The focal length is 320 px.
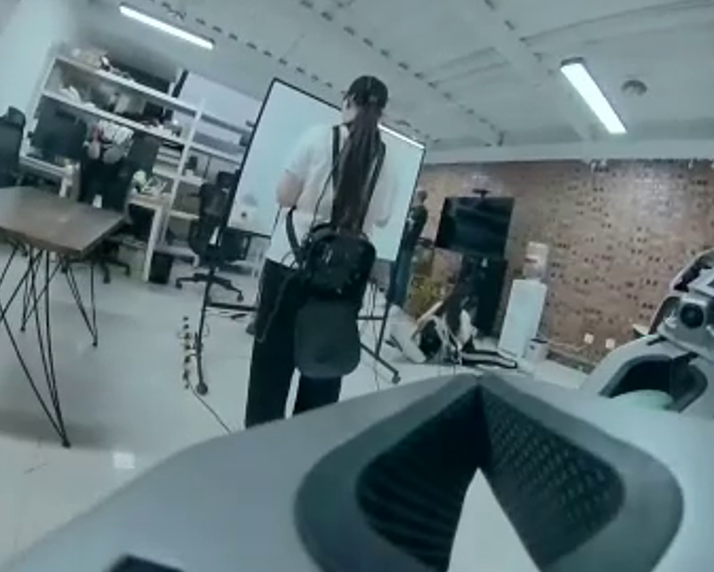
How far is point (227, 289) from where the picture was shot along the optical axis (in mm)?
3954

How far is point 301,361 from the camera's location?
4.296ft

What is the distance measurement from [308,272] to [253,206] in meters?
1.00

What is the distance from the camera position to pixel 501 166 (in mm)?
4620

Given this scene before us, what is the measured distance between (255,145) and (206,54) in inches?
158.39

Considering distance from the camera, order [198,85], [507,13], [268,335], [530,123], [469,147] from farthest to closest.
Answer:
[198,85], [469,147], [530,123], [507,13], [268,335]

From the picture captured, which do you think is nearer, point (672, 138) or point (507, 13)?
point (507, 13)

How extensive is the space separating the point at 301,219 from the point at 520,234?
394.1 centimetres

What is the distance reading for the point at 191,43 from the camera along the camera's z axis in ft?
13.70

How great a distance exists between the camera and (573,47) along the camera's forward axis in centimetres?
200.8

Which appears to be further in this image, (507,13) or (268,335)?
(507,13)

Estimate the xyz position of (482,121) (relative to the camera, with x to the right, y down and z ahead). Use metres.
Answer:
(1.943, -2.694, 4.524)

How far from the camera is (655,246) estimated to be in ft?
8.63

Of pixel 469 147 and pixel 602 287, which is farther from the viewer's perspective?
pixel 469 147

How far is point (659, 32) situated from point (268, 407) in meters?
3.83

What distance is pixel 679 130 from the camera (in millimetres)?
2269

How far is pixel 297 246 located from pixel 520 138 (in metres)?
4.70

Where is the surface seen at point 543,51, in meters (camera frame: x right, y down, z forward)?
(1.727, -2.325, 2.246)

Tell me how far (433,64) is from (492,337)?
3.87 metres

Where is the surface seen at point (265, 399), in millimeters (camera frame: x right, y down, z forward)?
(-426, 518, 1561)

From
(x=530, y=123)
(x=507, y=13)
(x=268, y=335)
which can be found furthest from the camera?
(x=530, y=123)

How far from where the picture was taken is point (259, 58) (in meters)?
4.49

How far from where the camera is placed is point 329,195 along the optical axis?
1.32 metres
